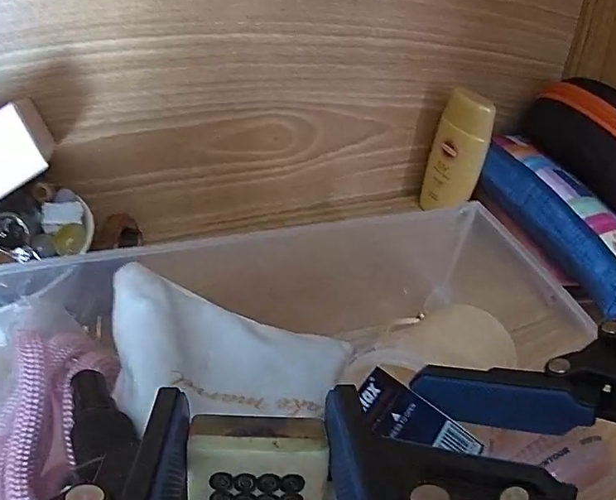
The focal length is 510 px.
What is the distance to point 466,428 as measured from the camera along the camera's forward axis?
157mm

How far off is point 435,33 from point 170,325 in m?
0.287

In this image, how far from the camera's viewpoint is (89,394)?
152 mm

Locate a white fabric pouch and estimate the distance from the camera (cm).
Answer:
(228, 352), 18.6 cm

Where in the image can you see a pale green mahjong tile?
(258,468)

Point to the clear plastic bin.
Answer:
(526, 257)

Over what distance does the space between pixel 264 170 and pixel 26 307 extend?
0.204 meters

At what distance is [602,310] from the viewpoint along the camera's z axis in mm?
288

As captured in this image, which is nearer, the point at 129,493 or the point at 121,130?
the point at 129,493

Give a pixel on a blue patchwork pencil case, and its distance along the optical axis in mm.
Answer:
(575,228), 311 mm

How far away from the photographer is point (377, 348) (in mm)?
189

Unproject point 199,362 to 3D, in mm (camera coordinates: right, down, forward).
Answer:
(-39, 41, 177)

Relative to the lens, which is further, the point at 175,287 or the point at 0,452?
the point at 175,287

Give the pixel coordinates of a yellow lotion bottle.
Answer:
[459, 149]

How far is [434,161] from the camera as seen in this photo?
1.256 ft

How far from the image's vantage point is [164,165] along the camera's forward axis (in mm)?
307

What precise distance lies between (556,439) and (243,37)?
26.3 centimetres

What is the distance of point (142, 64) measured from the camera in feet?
0.869

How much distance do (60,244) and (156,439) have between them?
0.525 ft

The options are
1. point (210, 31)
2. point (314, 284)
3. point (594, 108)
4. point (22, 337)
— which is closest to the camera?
point (22, 337)

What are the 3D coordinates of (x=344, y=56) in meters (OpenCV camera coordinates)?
(0.026, -0.128, 0.321)

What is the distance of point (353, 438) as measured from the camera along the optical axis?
0.096 metres
